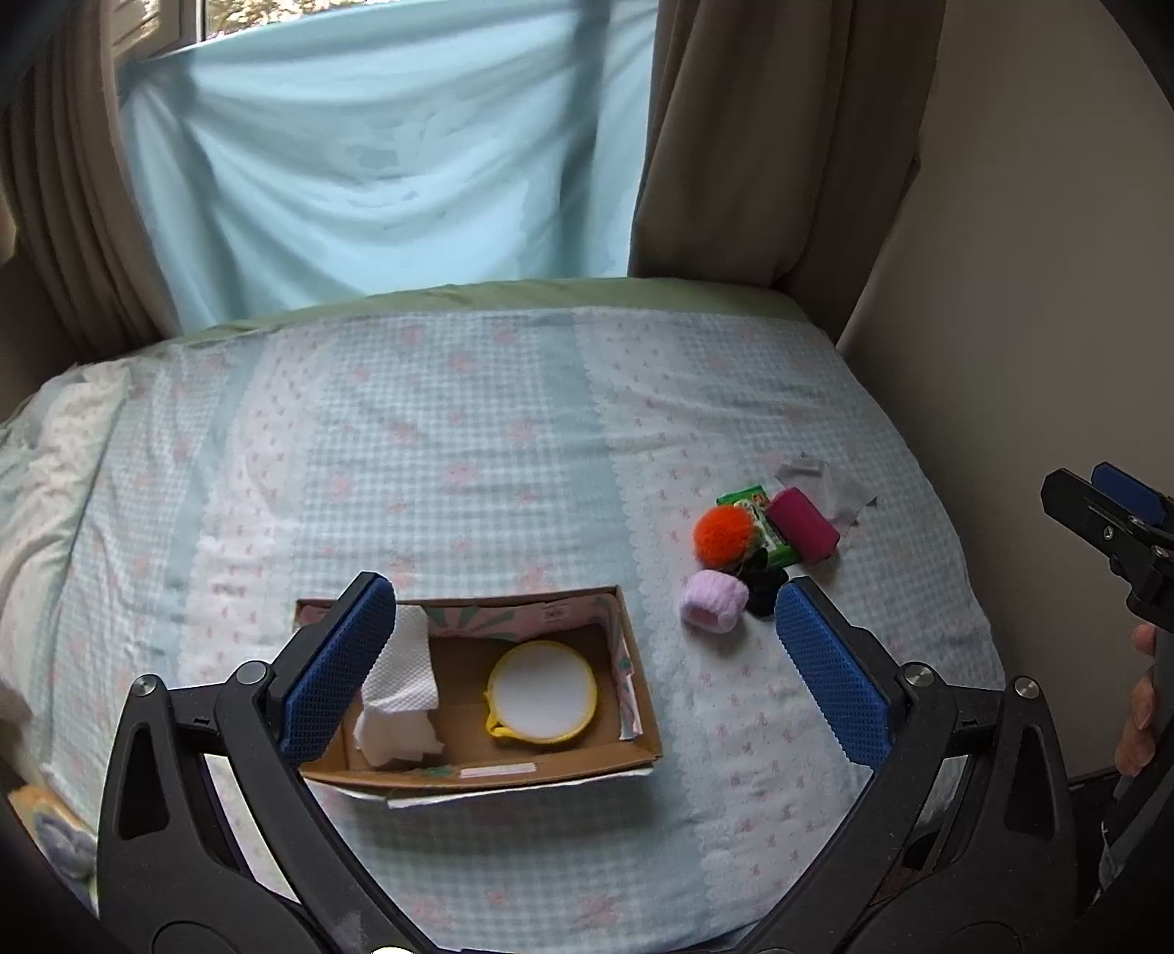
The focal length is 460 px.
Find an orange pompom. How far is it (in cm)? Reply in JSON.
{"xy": [726, 536], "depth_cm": 49.4}
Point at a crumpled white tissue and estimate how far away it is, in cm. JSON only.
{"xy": [400, 683], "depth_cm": 33.4}
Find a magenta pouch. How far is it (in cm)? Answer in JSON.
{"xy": [800, 525], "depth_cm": 52.5}
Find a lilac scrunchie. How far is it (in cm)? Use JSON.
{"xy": [712, 600], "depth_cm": 44.6}
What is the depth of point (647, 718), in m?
0.336
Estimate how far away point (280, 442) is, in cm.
57.6
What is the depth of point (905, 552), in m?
0.548
